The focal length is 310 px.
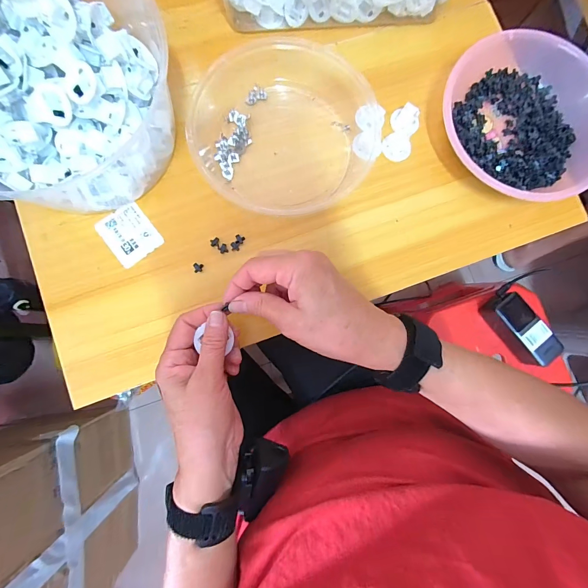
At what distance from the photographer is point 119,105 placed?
0.293 m

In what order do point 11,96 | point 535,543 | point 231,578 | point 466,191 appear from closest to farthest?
point 535,543
point 231,578
point 11,96
point 466,191

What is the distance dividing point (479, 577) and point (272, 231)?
12.10 inches

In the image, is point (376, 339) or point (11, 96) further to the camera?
point (11, 96)

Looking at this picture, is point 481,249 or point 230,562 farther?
point 481,249

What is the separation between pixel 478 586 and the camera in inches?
6.63

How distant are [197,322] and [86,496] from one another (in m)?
0.627

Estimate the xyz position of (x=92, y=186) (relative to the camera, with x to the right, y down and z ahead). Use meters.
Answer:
(-0.203, -0.109, 0.316)

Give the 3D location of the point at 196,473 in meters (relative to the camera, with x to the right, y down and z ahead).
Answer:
(-0.071, 0.131, 0.229)

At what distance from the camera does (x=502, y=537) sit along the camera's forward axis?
18.4 cm

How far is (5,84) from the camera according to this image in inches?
10.87

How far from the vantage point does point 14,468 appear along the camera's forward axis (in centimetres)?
45.6

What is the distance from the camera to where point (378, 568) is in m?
0.200

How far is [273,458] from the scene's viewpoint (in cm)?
27.7

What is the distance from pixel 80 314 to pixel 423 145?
0.418 metres

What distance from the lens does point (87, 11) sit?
0.904 feet

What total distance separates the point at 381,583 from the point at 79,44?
1.593 feet

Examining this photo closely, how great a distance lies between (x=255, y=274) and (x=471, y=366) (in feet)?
0.580

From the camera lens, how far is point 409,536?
209 mm

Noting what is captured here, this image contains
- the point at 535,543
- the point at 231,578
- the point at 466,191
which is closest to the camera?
the point at 535,543

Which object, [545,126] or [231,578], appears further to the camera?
[545,126]

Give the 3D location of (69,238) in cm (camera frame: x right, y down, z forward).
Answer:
(-23.8, -5.9, 33.1)

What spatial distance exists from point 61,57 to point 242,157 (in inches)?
6.86
